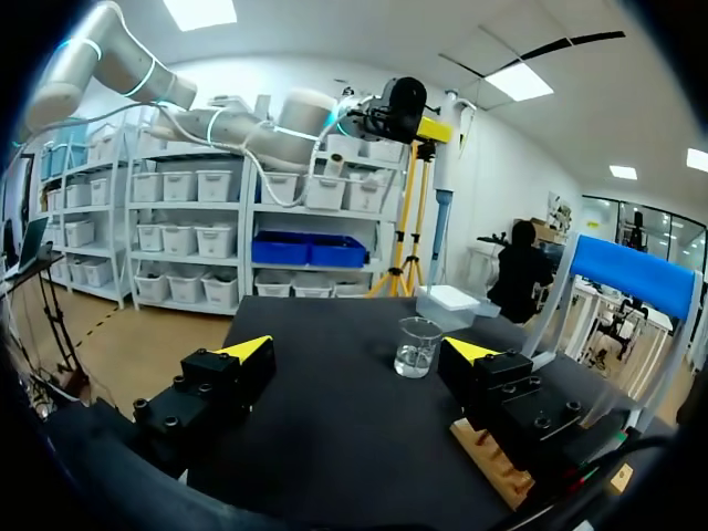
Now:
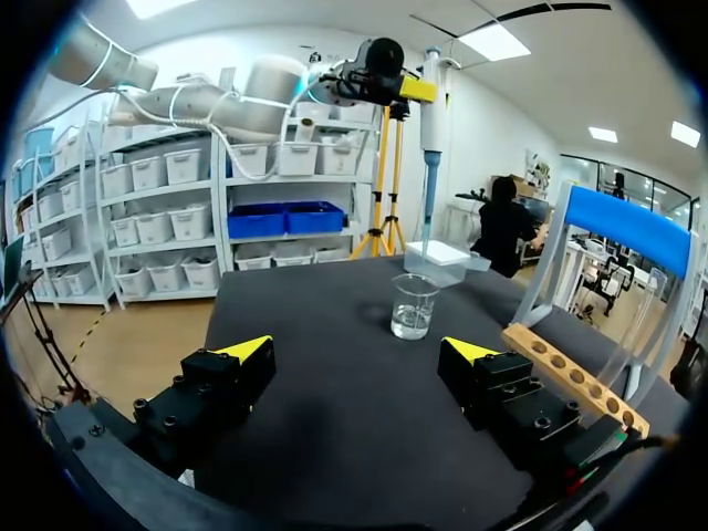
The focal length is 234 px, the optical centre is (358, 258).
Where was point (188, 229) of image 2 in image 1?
[212, 247]
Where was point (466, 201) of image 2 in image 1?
[487, 245]
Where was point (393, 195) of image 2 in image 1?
[415, 235]
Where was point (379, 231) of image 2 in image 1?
[399, 271]
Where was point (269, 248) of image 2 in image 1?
[289, 276]
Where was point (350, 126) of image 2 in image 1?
[378, 165]
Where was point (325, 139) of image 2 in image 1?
[353, 176]
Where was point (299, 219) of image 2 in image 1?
[321, 251]
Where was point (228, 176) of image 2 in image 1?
[256, 201]
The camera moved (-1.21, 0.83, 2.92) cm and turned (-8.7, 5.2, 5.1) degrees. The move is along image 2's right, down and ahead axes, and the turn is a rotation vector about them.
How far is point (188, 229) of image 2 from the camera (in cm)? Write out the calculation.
In image 1: (212, 247)
Lens distortion: too large to triangulate
Estimated depth ≈ 134.6 cm
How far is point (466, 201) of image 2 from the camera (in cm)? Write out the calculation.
In image 1: (487, 245)
Lens distortion: too large to triangulate
Estimated depth ≈ 220.4 cm
